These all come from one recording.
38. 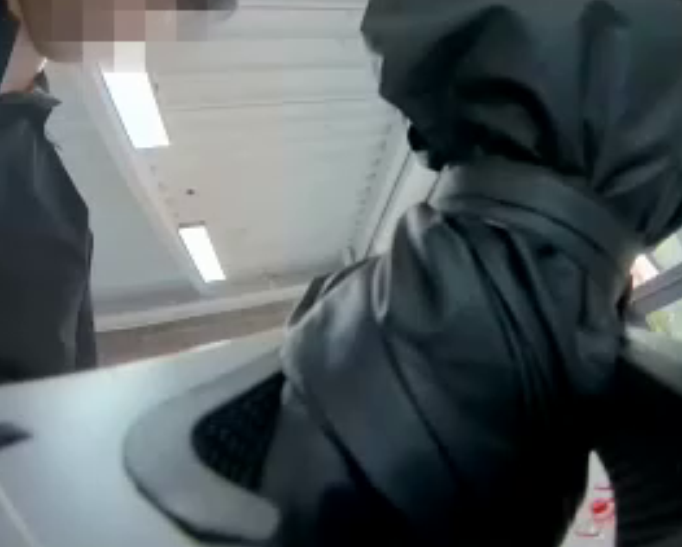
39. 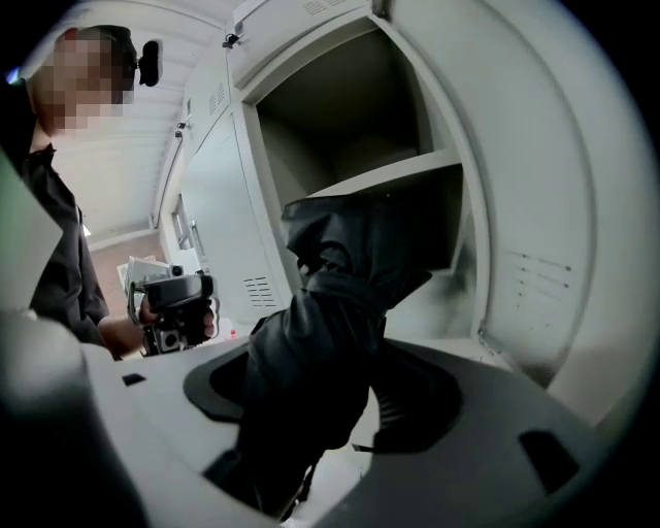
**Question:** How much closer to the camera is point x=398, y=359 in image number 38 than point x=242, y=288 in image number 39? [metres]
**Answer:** 0.21

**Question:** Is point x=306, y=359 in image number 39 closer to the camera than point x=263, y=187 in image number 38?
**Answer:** Yes

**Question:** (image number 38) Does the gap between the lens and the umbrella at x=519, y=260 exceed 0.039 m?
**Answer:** Yes

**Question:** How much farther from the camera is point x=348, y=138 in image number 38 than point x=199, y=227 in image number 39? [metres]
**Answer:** 2.73

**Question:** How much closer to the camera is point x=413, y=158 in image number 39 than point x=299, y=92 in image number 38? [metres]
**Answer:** 2.31

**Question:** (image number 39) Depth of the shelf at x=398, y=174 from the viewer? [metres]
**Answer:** 0.17

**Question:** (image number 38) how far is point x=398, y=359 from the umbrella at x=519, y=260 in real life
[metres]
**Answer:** 0.04

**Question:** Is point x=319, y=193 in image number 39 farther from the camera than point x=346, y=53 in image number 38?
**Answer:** No

